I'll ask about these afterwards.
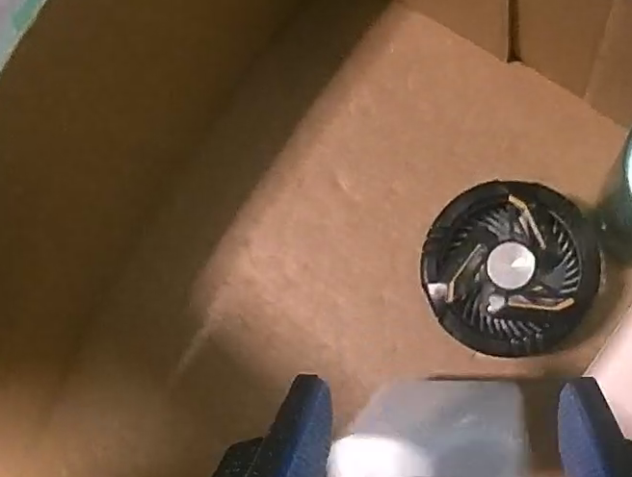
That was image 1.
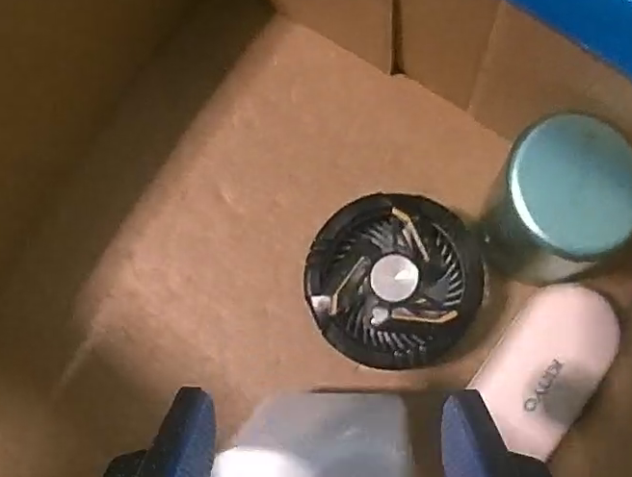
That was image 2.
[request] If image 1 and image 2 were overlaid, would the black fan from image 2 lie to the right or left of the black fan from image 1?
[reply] Left
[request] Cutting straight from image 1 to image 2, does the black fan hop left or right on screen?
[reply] Left
